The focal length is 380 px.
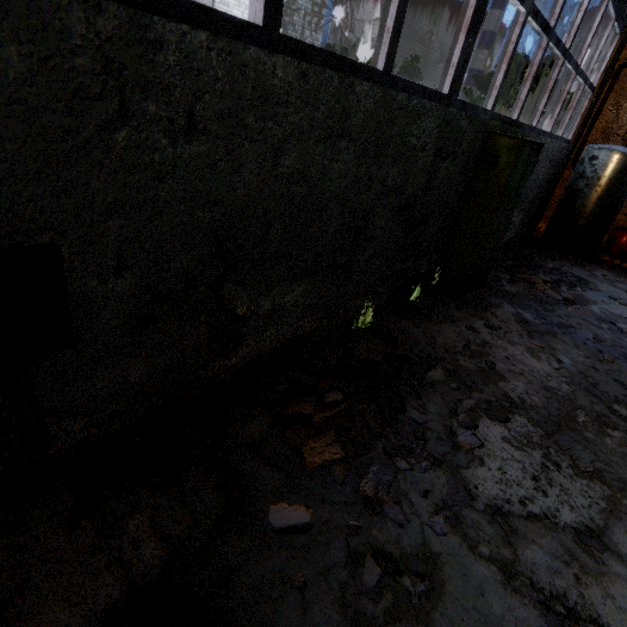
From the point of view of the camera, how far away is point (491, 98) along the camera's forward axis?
5.03 metres

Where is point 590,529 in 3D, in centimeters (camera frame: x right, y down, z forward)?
(215, 167, 287)

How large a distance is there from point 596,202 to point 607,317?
4.30m

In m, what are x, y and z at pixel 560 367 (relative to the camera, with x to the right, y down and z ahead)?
(3.28, 0.72, 4.94)

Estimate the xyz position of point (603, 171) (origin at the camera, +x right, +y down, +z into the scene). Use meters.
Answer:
(7.15, -3.50, 9.20)

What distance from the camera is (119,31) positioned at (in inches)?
66.1

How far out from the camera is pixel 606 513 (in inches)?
119

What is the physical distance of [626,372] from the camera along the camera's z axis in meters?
5.15

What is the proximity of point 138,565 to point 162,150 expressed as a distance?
7.50 feet

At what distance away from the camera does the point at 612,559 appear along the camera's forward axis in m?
2.68

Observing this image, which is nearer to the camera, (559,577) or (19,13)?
(19,13)

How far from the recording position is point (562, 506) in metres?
3.01

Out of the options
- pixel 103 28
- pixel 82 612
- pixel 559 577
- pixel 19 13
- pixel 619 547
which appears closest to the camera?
pixel 19 13

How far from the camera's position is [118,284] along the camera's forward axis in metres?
2.20

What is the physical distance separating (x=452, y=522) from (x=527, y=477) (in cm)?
99

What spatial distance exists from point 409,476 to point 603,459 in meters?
2.10

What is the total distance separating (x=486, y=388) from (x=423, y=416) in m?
1.11

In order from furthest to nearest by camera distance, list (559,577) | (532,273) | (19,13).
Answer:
(532,273)
(559,577)
(19,13)

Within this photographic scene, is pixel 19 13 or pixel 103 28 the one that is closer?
pixel 19 13

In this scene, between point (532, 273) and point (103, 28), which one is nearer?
point (103, 28)

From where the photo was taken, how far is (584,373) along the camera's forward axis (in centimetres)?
492

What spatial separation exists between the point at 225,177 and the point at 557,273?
8.76 meters

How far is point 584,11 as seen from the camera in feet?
20.0
